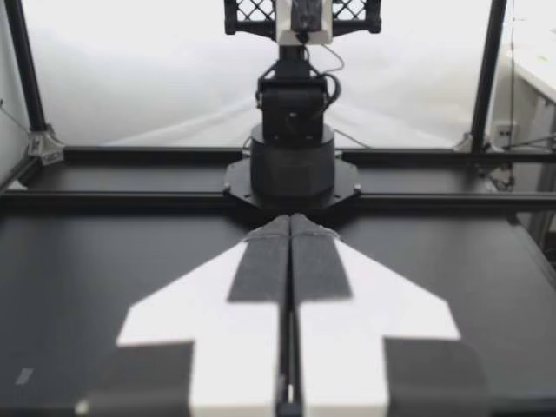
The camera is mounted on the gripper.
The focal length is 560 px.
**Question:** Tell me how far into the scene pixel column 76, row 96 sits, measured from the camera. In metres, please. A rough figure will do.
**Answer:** 0.97 m

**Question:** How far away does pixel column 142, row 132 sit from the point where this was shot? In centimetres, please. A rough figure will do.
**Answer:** 100 cm

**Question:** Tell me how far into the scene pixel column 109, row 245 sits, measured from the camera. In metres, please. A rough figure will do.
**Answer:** 0.71 m

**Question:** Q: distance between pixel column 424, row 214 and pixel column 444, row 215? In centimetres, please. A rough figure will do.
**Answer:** 3 cm

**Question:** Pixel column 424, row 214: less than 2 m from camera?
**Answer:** Yes

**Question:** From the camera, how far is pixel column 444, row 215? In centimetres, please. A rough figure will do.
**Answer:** 78 cm

